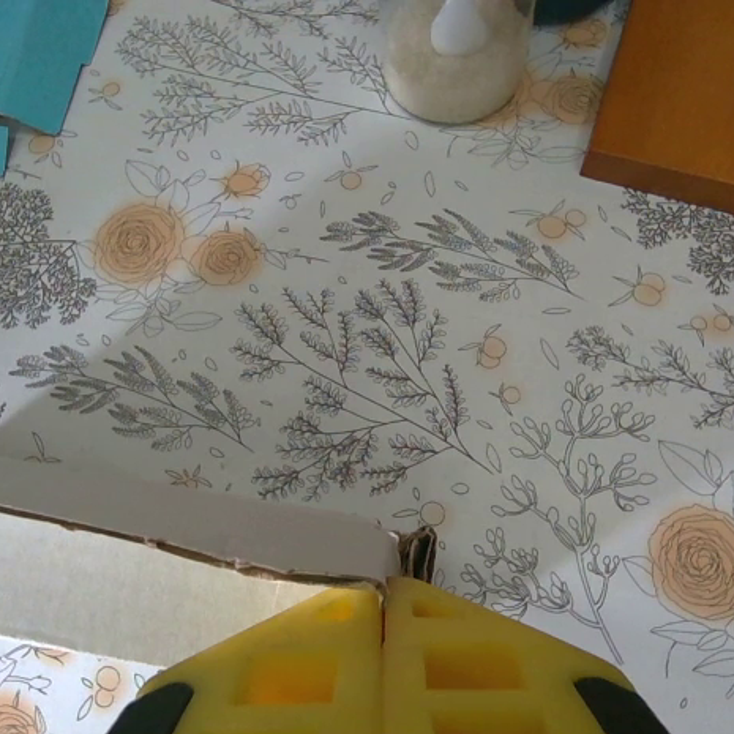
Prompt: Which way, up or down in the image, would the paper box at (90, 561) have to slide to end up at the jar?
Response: up

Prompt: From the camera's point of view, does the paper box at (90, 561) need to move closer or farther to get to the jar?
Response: farther

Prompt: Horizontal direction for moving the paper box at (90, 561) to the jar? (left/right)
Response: right

